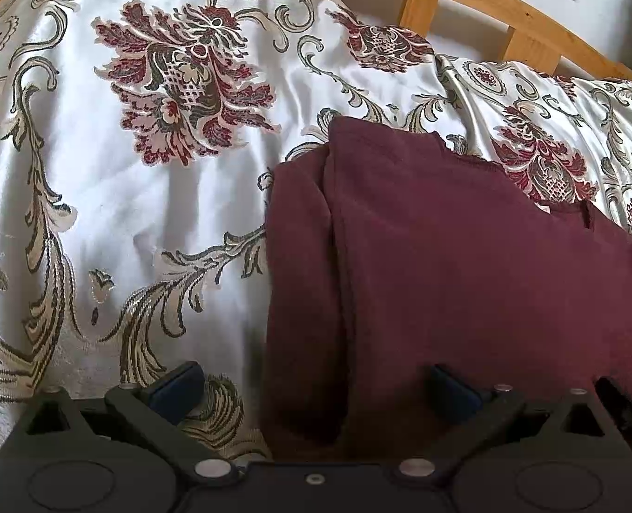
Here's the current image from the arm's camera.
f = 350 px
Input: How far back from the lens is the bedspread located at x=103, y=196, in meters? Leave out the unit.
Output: 0.155
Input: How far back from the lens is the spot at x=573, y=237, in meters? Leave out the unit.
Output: 0.263
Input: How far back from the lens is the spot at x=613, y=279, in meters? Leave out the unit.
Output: 0.243
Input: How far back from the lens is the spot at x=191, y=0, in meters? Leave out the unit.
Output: 0.243
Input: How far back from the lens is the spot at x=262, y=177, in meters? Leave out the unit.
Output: 0.221
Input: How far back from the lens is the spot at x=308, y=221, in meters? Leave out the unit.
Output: 0.198
